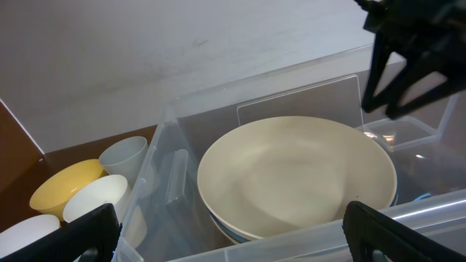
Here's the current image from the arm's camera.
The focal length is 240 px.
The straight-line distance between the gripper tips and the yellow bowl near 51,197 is 445 millimeters.
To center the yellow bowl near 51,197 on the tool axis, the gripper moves 314 millimeters left and 206 millimeters down.
